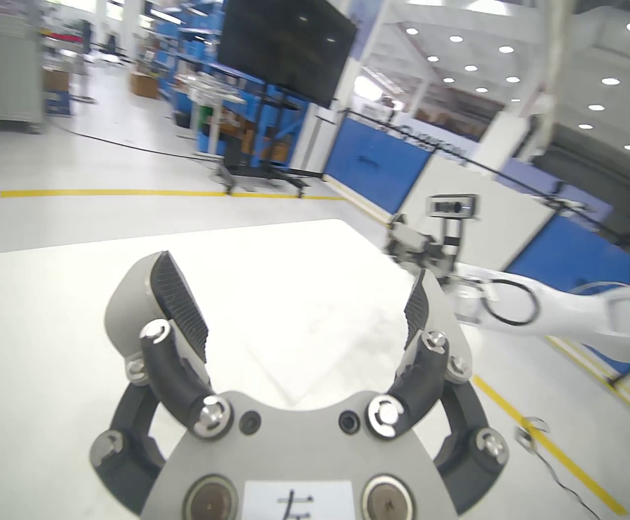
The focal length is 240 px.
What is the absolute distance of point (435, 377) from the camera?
73mm

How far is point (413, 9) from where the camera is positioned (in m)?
3.722

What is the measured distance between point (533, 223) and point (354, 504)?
3.258 m

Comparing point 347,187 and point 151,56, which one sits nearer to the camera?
point 347,187

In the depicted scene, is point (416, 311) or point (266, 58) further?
point (266, 58)

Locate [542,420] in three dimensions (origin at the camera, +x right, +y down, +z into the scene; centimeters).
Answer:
(151.0, 103.0, 135.1)

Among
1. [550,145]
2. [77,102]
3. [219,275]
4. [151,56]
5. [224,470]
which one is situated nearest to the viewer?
[224,470]

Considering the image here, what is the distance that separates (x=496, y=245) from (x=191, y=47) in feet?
17.675

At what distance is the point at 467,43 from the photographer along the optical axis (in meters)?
3.858

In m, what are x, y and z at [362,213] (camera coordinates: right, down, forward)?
(0.809, -0.666, 3.362)

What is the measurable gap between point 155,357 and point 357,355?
395 mm

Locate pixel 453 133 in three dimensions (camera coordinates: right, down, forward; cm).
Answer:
(288.2, -248.4, 445.9)

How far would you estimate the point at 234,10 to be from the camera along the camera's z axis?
5.136ft

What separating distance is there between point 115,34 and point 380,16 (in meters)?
5.495

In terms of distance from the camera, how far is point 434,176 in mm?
2804

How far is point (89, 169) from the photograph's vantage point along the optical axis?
1.786m

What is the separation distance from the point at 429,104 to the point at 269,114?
4214mm

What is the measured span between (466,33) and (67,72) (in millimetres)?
5990

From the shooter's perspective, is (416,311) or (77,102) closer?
(416,311)

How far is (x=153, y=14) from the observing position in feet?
14.210

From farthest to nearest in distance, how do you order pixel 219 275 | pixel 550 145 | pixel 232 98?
pixel 550 145
pixel 232 98
pixel 219 275

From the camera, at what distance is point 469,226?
104.74 inches

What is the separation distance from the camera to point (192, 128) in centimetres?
366.2
